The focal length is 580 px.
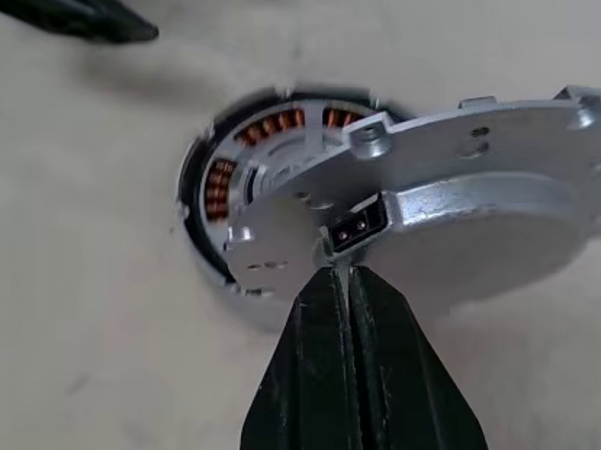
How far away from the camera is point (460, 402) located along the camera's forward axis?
71 millimetres

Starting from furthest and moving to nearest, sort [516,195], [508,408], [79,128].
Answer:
[79,128], [508,408], [516,195]

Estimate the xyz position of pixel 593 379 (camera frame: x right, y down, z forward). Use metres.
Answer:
(0.089, 0.047, 0.180)

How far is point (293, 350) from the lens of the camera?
3.02 inches

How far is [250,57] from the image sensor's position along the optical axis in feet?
0.86

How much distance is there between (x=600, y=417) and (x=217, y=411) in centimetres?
11.3

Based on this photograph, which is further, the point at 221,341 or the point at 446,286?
the point at 221,341

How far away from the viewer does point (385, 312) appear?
85 mm

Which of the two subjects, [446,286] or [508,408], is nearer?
[446,286]

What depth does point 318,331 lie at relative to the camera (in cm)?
8.0

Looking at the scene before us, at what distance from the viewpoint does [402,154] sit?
0.314 feet

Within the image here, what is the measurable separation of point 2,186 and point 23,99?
4.7 centimetres

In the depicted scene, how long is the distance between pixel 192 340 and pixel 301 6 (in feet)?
0.59

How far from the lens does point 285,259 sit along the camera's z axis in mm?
119

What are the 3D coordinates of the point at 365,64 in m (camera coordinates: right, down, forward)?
(0.029, -0.073, 0.260)

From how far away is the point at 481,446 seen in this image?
0.07 metres

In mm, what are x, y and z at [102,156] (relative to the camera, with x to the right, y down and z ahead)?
(-80, -28, 229)

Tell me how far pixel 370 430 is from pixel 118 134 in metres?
0.20

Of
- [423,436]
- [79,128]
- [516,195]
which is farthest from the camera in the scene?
[79,128]

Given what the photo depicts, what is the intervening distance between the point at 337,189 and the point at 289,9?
0.21 m

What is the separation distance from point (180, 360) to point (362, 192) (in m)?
0.10

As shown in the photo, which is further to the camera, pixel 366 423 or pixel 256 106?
pixel 256 106

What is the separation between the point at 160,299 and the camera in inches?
7.66
